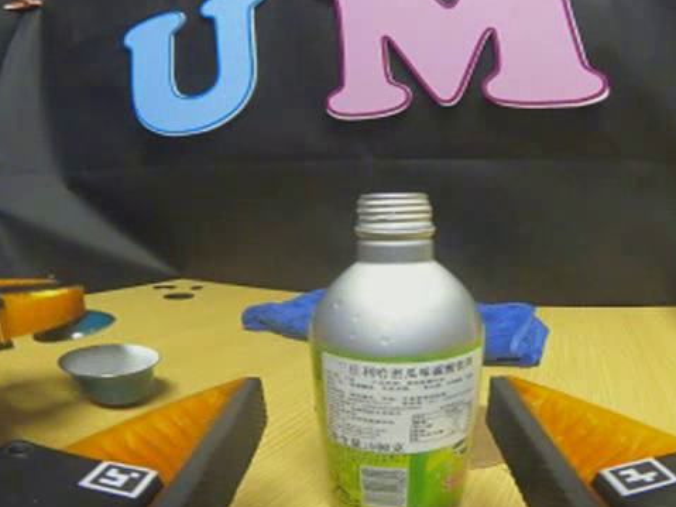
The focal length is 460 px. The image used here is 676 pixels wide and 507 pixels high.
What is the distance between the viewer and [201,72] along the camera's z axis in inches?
25.65

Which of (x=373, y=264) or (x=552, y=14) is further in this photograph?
(x=552, y=14)

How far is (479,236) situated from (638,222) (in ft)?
0.644

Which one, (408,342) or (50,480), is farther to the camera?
(408,342)

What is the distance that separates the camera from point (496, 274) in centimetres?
52.8

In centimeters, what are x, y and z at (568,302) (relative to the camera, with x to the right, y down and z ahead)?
(27.9, 7.3, 49.8)

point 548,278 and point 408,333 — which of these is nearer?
point 408,333

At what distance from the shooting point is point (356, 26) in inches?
20.66

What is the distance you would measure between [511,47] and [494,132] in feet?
0.390

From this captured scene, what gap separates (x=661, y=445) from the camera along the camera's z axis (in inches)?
3.28

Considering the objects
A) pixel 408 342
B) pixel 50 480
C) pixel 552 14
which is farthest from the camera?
pixel 552 14

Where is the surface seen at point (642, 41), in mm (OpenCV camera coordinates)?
(344, -269, 372)

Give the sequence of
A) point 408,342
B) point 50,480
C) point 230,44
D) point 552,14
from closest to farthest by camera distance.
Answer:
point 50,480 → point 408,342 → point 552,14 → point 230,44

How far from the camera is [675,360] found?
11.58 inches

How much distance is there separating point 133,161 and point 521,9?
2.281ft

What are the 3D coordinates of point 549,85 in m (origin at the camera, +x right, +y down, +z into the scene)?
(0.238, -0.214, 0.437)

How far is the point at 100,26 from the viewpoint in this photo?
74.6cm

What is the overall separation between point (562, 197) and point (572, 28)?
22.7cm

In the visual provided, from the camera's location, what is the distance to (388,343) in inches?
5.78

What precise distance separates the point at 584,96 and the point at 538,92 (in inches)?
2.17

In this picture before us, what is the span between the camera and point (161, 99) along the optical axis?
69.2cm

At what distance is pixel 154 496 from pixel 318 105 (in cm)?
57.7

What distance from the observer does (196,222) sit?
2.361 ft
